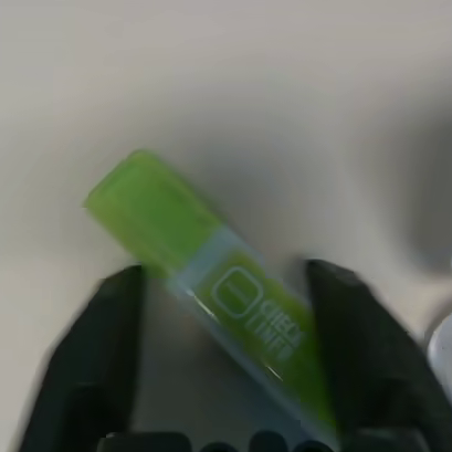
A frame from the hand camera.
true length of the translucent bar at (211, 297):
8.4 cm
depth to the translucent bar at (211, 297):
11.9 cm
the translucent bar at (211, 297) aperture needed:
2.2 cm
